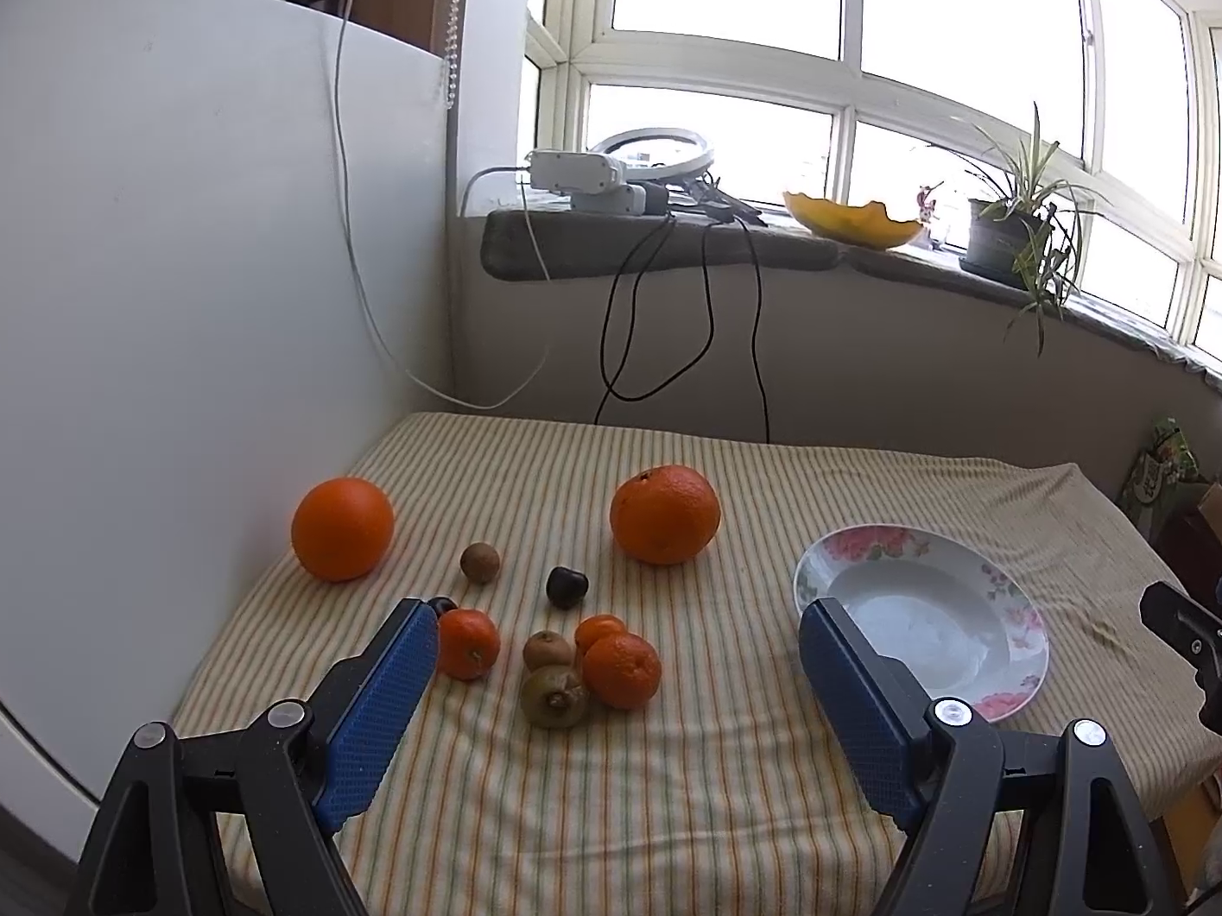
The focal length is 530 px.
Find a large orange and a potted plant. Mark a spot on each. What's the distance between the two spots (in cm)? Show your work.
Large orange: pixel (665, 513), depth ≈ 32.7 cm
Potted plant: pixel (1025, 236), depth ≈ 46.1 cm
Offset across the image ≈ 56.2 cm
Depth offset = 46.1 - 32.7 = 13.4 cm
Distance = √(offset across the image² + depth offset²) = √(56.2² + 13.4²) = 57.8 cm
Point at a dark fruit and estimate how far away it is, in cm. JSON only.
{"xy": [569, 587], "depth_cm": 30.5}
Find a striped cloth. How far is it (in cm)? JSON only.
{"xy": [704, 832], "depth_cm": 18.5}
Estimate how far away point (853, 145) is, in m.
1.082
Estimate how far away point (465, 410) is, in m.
0.673
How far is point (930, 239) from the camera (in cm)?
103.8
